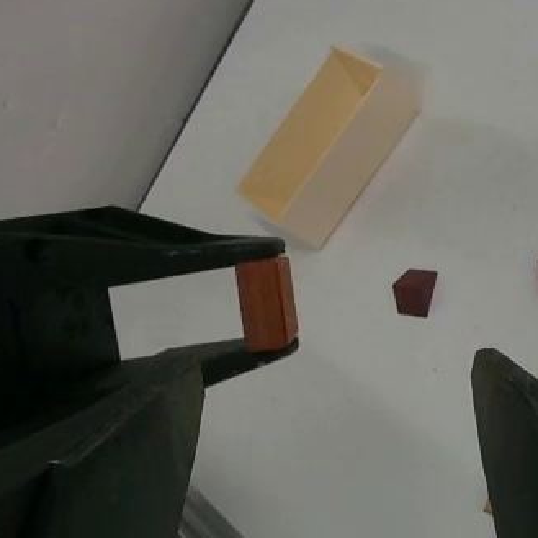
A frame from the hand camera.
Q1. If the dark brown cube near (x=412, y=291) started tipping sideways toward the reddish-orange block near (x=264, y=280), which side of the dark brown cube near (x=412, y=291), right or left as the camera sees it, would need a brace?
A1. Left

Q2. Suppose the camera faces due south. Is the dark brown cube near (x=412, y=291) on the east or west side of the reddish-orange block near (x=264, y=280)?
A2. West

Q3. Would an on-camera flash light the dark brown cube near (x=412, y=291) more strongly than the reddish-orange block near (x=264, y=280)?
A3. No

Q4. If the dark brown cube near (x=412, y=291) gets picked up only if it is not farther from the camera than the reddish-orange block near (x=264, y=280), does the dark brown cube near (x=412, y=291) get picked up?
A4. No

